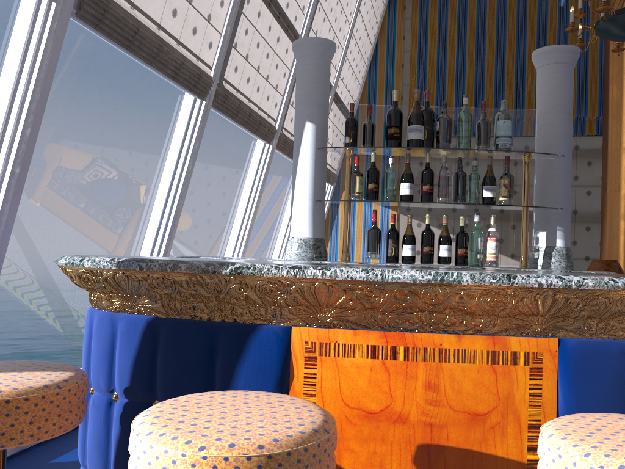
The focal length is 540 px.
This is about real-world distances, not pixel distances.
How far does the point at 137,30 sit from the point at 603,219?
5160mm

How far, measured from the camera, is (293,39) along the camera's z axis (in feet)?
16.7

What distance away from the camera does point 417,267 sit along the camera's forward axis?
178cm

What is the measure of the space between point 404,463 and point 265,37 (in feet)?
12.8

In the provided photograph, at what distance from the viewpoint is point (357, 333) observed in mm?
1426

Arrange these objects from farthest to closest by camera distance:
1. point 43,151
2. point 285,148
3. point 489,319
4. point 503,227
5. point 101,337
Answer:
point 43,151, point 285,148, point 503,227, point 101,337, point 489,319

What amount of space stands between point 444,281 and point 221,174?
2659 centimetres

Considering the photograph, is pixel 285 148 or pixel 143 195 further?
pixel 143 195

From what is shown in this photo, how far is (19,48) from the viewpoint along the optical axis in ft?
7.74

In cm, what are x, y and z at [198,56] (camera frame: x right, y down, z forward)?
(-84, -122, 359)

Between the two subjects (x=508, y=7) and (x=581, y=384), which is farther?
(x=508, y=7)

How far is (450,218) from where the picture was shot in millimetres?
2765

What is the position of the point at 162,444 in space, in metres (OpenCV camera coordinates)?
(-0.27, 0.34, 0.89)

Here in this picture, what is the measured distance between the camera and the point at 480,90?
769 centimetres

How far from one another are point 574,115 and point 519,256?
5547 mm

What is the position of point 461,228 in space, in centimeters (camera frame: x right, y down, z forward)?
(67, -6, 265)

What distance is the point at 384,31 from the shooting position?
8150mm

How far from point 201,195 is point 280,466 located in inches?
1039

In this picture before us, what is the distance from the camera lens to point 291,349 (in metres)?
1.45

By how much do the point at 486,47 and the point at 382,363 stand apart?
7305mm

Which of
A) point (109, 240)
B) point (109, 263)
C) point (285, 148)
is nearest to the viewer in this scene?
point (109, 263)

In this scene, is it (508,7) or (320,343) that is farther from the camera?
(508,7)

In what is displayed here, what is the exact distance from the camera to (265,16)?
439 centimetres
